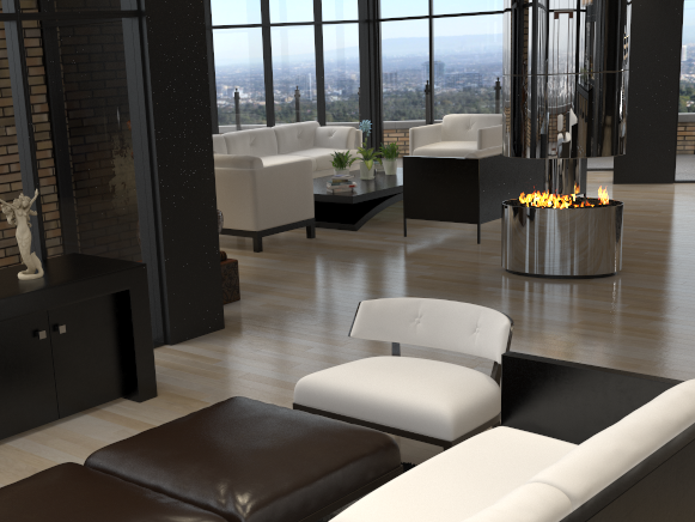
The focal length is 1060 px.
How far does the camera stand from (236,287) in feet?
25.3

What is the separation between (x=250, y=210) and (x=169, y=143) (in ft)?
10.1

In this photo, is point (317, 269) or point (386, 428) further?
point (317, 269)

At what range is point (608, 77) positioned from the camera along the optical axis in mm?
7743

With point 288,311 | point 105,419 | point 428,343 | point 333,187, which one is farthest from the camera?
point 333,187

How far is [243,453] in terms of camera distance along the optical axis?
3528mm

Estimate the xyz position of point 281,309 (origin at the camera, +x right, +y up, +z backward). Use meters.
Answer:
(-0.47, -0.34, -7.44)

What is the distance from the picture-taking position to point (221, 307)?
22.8ft

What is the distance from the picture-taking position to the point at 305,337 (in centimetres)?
672

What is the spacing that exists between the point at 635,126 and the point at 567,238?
5.11 metres

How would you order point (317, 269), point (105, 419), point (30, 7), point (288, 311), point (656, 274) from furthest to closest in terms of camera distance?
point (317, 269) > point (656, 274) > point (288, 311) > point (30, 7) > point (105, 419)

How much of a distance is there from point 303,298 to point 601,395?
4.43 meters

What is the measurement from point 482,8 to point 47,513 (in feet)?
39.4

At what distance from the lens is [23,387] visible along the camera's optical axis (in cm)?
503

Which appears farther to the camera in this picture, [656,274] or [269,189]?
[269,189]

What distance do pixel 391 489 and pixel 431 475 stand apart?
0.52 feet

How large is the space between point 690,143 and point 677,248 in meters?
3.96

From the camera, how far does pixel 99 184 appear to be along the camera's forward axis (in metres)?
6.17

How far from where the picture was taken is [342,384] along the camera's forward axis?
4.38m

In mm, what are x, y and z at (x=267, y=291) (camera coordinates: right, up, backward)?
(-610, -233, -8004)

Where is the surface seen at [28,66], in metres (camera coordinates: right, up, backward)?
(-1.74, 1.06, -5.71)

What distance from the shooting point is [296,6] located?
13.3 metres
